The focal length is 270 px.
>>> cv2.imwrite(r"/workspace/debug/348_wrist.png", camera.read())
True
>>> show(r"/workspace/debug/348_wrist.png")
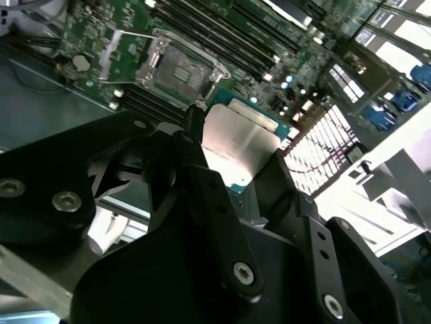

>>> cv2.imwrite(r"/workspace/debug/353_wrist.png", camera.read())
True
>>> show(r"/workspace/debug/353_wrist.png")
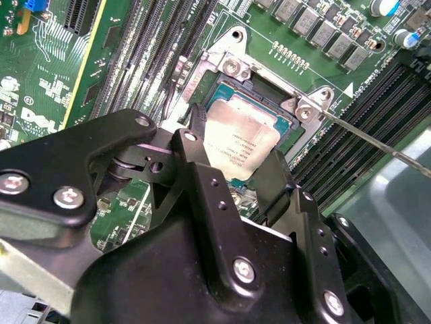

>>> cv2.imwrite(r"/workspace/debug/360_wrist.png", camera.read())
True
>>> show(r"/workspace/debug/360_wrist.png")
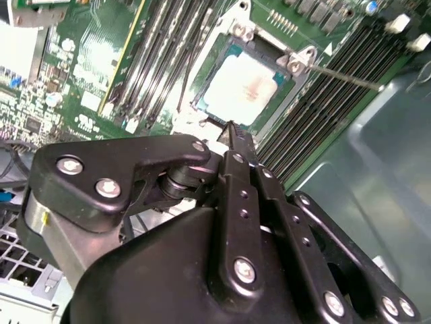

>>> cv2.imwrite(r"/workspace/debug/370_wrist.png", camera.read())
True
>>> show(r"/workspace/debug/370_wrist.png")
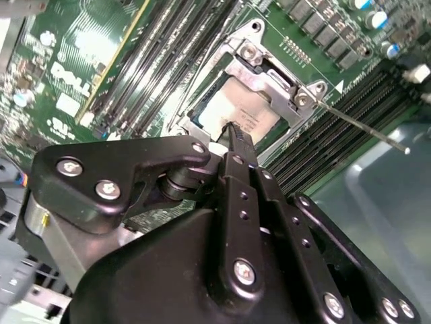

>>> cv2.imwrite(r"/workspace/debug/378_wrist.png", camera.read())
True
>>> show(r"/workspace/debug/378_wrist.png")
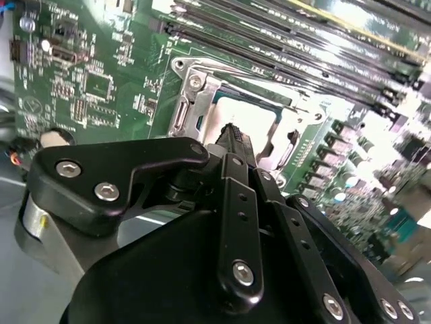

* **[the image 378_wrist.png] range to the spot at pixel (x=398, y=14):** 143 millimetres.
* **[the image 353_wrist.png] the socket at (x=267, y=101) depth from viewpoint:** 144 millimetres.
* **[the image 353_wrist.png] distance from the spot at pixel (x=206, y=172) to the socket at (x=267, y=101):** 71 millimetres.
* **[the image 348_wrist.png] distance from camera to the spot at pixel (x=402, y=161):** 374 millimetres.
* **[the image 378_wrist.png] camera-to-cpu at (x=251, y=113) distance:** 168 millimetres.
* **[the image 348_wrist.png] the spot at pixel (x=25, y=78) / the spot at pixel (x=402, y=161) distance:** 508 millimetres.
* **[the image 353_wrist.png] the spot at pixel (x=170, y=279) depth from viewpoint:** 61 millimetres.
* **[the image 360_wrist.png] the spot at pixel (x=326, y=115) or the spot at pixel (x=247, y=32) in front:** The spot at pixel (x=247, y=32).
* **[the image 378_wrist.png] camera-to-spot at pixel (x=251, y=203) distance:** 95 millimetres.
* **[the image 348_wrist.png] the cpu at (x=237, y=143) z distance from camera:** 155 millimetres.
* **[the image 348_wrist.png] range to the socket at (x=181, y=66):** 323 millimetres.
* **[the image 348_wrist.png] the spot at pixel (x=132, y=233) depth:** 547 millimetres.
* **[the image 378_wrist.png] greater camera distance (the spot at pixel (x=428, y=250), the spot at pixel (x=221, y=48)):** The spot at pixel (x=428, y=250).
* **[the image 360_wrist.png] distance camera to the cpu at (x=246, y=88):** 194 millimetres.
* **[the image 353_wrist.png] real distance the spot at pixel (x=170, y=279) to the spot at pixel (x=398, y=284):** 85 millimetres.
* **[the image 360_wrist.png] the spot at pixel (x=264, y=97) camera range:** 197 millimetres.
